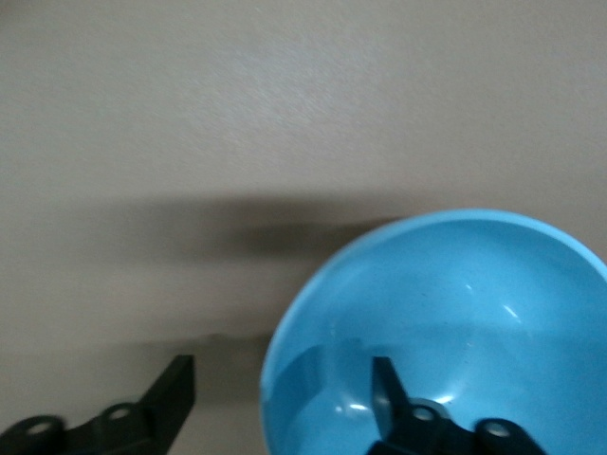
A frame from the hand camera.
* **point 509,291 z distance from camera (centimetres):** 16.0
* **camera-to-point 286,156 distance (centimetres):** 16.4
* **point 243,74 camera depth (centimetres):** 15.7
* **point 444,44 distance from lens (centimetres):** 15.8
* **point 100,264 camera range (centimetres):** 17.0
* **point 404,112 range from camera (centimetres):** 16.3
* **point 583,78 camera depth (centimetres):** 16.4
